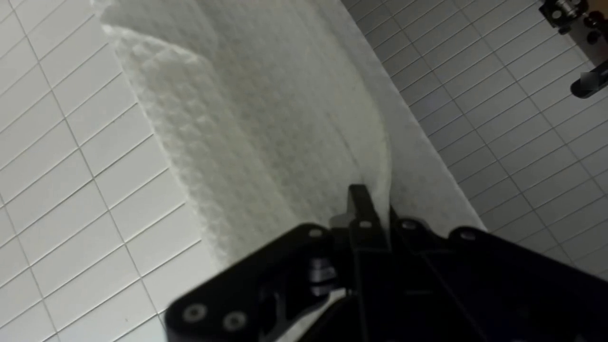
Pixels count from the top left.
**Question:** Using depth, how far is the surface at (540,170) from the surface at (584,180) (m)? Use a full sentence.
**Answer:** The segment joining the surface at (540,170) and the surface at (584,180) has a length of 0.15 m.

**Question:** Distance from the surface at (552,51) to the surface at (363,235) (m)? Use a full sentence.
**Answer:** Measured in 3D, the distance from the surface at (363,235) to the surface at (552,51) is 1.66 m.

**Question:** Give me the depth of the surface at (483,14). Report lengths in m. Use a full sentence.
**Answer:** From the lens, the surface at (483,14) is about 1.45 m away.

**Question:** How far from the camera would you say the surface at (540,170) is (m)? Use a full sentence.
**Answer:** The camera is separated from the surface at (540,170) by 1.36 m.

**Question:** How far away does the surface at (188,114) sit from the point where this was shot (m)? Use a full sentence.
**Answer:** The surface at (188,114) appears at a camera distance of 0.20 m.

**Question:** Straight-line distance, the surface at (188,114) to the surface at (483,14) (m)? Use a full sentence.
**Answer:** Measured point to point, the surface at (188,114) and the surface at (483,14) are 1.62 m apart.

